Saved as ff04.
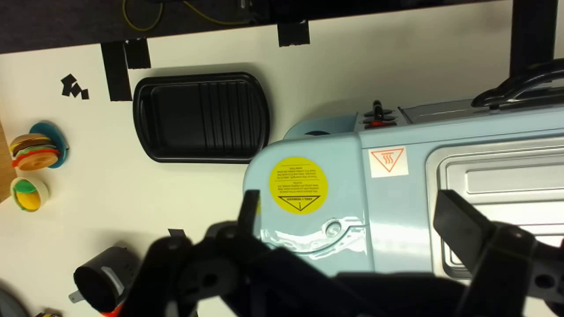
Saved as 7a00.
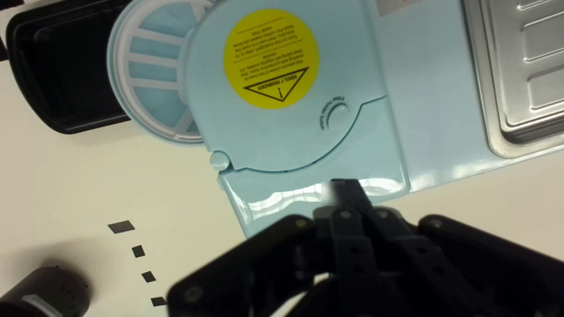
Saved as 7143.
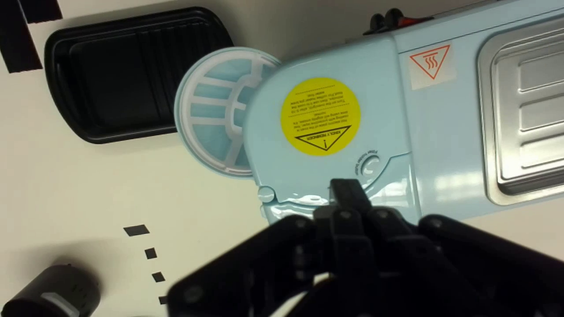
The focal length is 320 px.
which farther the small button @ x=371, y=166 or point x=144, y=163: point x=144, y=163
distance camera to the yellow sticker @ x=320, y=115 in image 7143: 264 mm
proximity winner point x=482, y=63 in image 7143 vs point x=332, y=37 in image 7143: point x=482, y=63 in image 7143
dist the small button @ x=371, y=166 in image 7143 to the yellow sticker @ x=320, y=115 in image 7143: 62 mm
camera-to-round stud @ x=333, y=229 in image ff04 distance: 350 mm
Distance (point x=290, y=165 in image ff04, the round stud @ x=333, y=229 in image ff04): 84 mm
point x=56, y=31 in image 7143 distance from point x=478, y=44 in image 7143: 484 mm
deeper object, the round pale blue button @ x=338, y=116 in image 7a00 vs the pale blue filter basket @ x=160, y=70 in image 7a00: the pale blue filter basket
